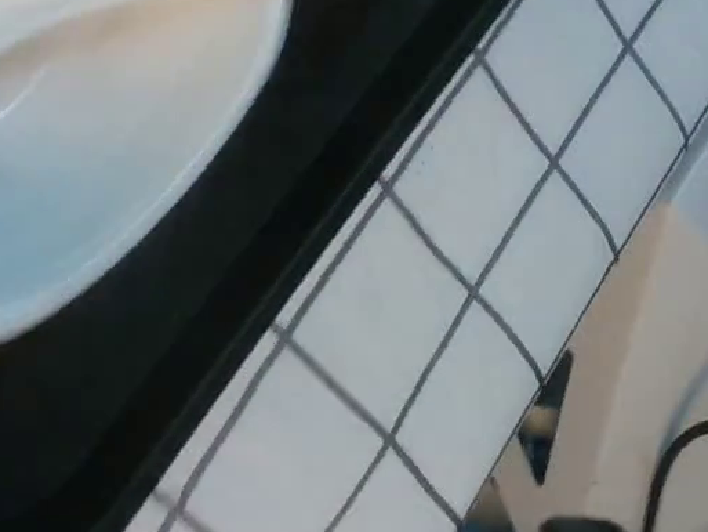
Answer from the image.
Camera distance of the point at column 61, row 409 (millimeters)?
The depth is 252 mm.
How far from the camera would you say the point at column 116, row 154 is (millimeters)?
About 244 mm from the camera.
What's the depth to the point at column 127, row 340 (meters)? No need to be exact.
Somewhere near 0.26 m.
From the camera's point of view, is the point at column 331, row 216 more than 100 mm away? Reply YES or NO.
YES.
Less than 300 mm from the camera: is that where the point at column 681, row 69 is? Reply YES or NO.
NO.
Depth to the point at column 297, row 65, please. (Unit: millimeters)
Its depth is about 287 mm.
